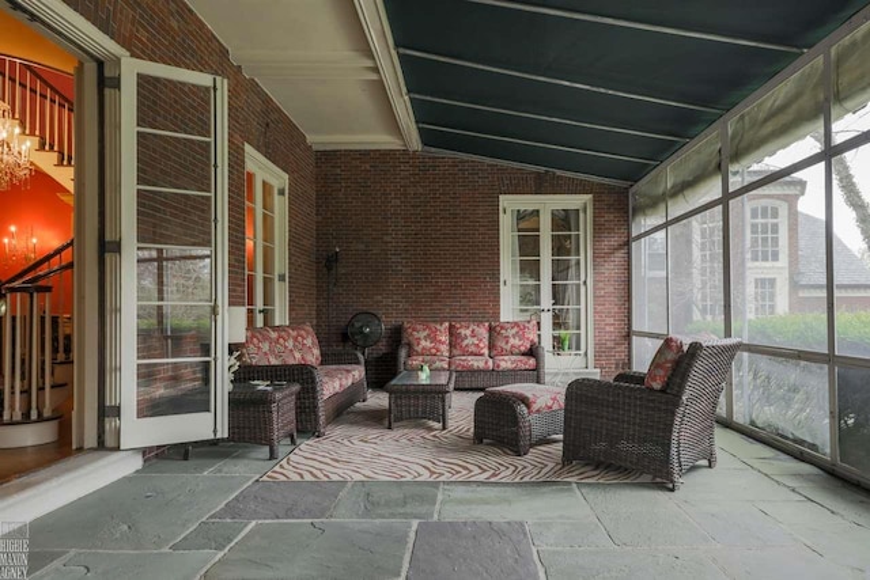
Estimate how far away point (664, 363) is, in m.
3.48
